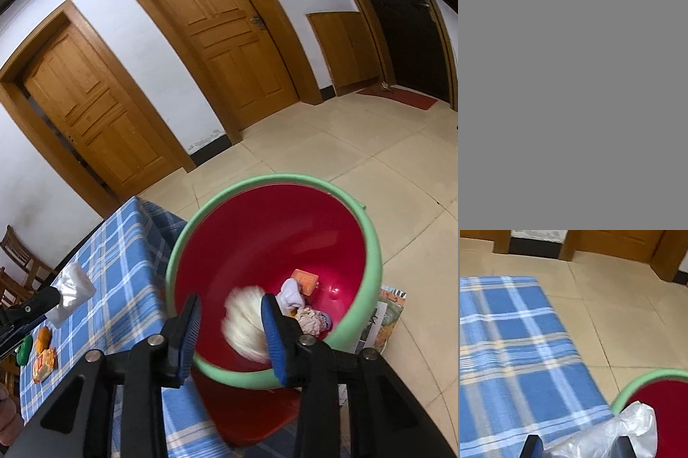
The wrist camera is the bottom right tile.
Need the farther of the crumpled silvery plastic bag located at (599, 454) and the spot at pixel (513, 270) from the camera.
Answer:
spot at pixel (513, 270)
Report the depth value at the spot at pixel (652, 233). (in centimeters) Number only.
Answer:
204.5
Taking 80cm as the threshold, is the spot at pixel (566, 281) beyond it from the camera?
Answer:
Yes.
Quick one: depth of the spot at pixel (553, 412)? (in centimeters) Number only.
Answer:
22.9
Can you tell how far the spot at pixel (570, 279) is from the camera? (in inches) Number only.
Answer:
63.7
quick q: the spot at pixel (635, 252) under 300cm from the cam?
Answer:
Yes.
